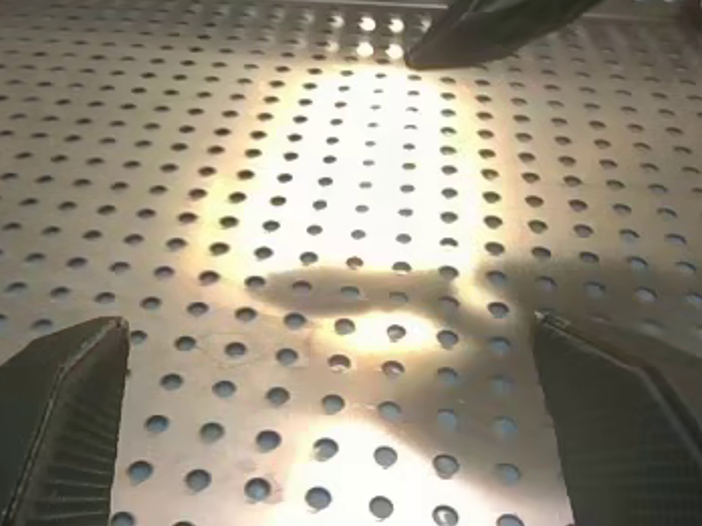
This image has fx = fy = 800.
<question>Work out how far point [698, 269] is from the camera's viewpoint.
A) 437 mm B) 98 mm C) 265 mm D) 161 mm</question>
<answer>C</answer>
<question>which one closer to camera, point [53, 460] or point [301, 404]?
A) point [53, 460] B) point [301, 404]</question>
<answer>A</answer>
<question>Estimate, in the real 3D scene, the distance from point [698, 269] to point [424, 111].
A) 121 mm B) 75 mm C) 195 mm D) 312 mm</question>
<answer>A</answer>
<question>Depth-wise, which is further back, point [581, 182] or point [454, 61]?
A) point [581, 182] B) point [454, 61]</question>
<answer>A</answer>
<question>From where this photo was taken, how far away is point [424, 111]?
A) 681 mm B) 332 mm</question>
<answer>B</answer>
<question>From this vantage point, how far off is point [547, 125]?
A) 1297 mm B) 652 mm C) 327 mm D) 2583 mm</question>
<answer>C</answer>
<question>Please estimate how far point [53, 460] lies from point [581, 182].
A) 258 mm B) 150 mm C) 87 mm D) 50 mm</question>
<answer>A</answer>
